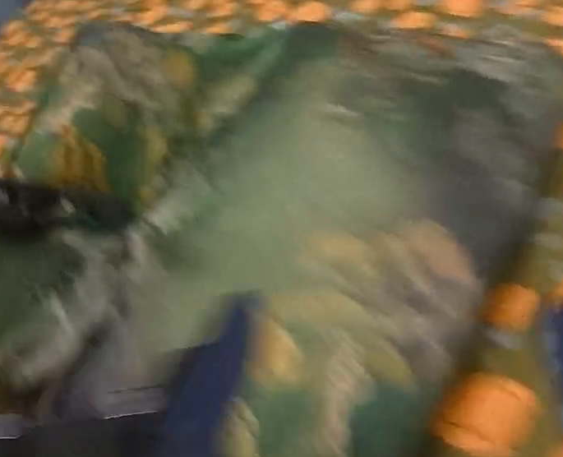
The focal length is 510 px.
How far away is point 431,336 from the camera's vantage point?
0.741 feet

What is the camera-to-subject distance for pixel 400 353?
0.223 m

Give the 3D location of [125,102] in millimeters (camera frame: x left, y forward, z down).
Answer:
(104, 313, -78)

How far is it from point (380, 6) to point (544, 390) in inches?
17.40

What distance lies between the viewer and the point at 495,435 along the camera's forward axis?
23.0 cm

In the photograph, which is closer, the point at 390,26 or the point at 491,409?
the point at 491,409

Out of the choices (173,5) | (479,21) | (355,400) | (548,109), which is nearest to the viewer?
(355,400)

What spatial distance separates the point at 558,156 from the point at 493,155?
76mm

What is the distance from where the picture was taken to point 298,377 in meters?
0.221

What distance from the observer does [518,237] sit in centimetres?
27.1

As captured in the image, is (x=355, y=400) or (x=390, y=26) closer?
(x=355, y=400)

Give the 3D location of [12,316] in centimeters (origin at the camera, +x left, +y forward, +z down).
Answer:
(13.8, 22.9, 4.7)

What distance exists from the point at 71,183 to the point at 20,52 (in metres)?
0.712

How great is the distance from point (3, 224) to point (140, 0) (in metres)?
0.633

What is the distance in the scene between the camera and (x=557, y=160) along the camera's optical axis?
315mm

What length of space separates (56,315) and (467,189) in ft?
0.744

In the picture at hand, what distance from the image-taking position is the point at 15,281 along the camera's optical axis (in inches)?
9.41

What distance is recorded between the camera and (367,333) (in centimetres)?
22.7

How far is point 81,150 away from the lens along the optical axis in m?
0.296

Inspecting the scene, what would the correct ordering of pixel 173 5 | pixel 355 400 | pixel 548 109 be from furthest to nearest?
pixel 173 5 > pixel 548 109 > pixel 355 400

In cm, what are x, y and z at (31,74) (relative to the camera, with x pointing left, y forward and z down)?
(41.6, 72.3, -22.7)

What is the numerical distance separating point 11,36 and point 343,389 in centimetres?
103.5
